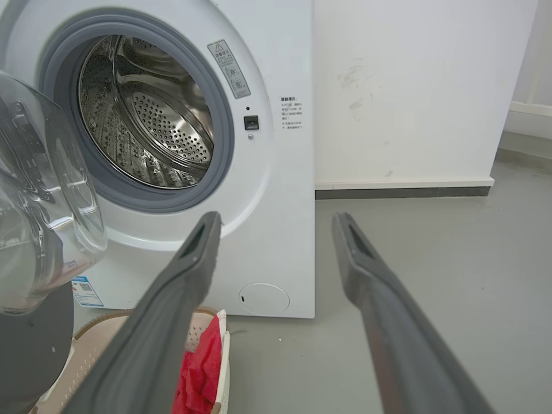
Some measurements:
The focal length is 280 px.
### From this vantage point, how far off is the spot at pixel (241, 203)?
20.8 inches.

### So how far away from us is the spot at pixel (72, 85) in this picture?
19.6 inches.

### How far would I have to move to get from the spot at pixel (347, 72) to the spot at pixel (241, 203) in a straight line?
25.8 inches.

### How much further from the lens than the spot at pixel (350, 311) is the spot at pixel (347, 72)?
8.5 inches.

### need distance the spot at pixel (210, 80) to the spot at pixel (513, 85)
38.8 inches.

